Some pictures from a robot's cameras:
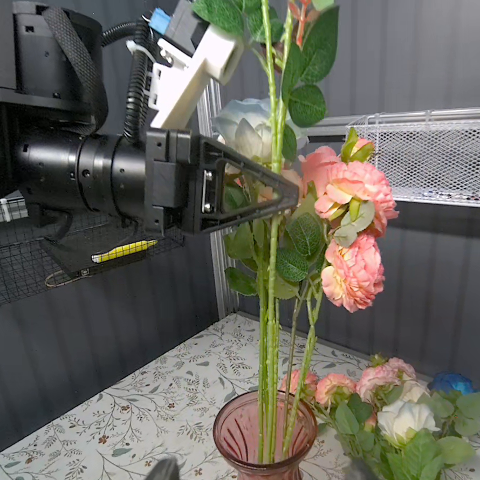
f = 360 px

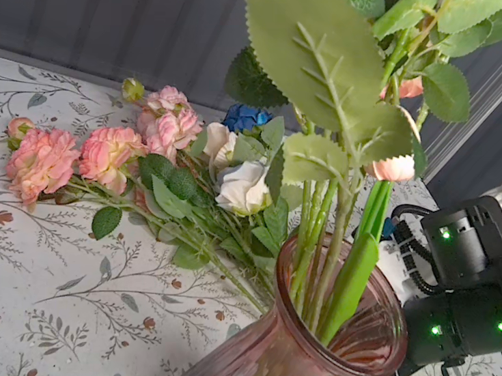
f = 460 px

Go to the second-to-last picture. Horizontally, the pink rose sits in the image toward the right.
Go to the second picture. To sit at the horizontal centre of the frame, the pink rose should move right.
